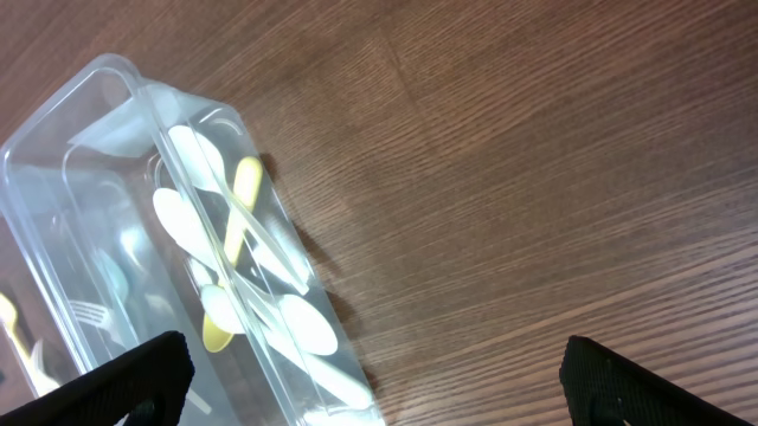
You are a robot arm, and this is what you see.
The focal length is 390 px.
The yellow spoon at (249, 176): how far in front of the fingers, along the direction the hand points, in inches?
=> approx. 7.8 inches
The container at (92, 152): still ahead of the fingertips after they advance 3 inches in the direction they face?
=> yes
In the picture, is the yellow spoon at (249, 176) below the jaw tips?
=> no
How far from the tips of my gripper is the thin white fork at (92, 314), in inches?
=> approx. 15.9 inches
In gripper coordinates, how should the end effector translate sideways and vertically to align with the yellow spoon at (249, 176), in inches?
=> left by 3.7 inches, down by 0.9 inches
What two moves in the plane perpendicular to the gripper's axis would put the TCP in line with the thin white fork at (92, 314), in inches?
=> left by 11.1 inches, down by 7.0 inches
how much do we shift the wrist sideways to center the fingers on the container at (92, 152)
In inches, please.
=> left by 8.6 inches
